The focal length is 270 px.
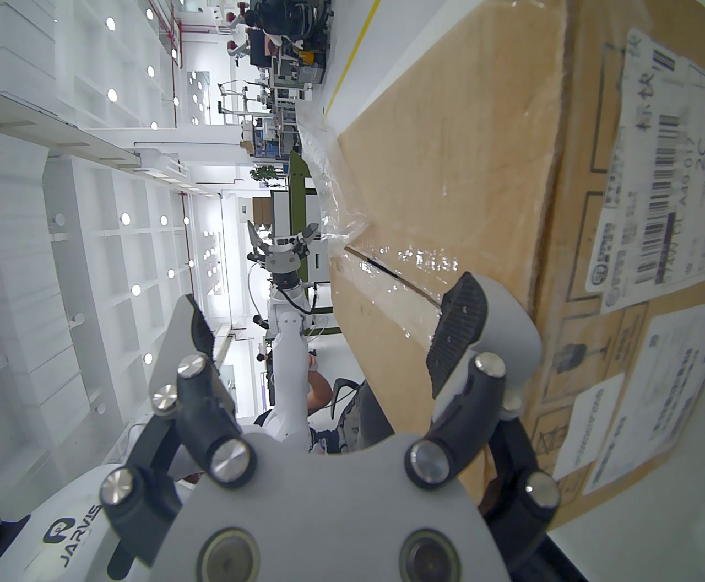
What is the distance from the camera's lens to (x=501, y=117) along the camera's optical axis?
0.266 ft

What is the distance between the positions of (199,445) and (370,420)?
2.549ft

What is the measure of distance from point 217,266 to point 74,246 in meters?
2.895

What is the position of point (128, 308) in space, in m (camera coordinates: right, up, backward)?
(-3.943, -0.539, -4.747)

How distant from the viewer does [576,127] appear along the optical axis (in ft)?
0.213

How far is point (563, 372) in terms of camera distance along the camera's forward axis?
0.271ft

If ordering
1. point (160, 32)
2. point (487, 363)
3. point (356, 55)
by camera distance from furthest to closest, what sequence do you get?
point (160, 32) > point (356, 55) > point (487, 363)

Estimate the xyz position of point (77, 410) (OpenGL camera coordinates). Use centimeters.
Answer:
(-405.4, -201.9, -374.5)

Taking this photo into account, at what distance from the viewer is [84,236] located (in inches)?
151.97

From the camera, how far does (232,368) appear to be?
19.487 feet

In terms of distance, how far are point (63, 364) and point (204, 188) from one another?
4.419 meters

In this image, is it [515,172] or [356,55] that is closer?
[515,172]

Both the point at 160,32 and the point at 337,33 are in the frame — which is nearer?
the point at 337,33

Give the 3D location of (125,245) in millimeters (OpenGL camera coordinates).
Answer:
(-4022, 641, -4773)

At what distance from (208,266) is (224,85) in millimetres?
4092

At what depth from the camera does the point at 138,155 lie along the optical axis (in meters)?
4.507

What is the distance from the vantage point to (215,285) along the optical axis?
6.538 metres

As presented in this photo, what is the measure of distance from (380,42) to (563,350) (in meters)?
2.437

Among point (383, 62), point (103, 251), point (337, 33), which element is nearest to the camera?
point (383, 62)

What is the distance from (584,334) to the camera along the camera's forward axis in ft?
0.263

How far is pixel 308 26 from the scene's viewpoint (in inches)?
120.63

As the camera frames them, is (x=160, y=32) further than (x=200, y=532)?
Yes

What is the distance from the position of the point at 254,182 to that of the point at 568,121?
6.977m
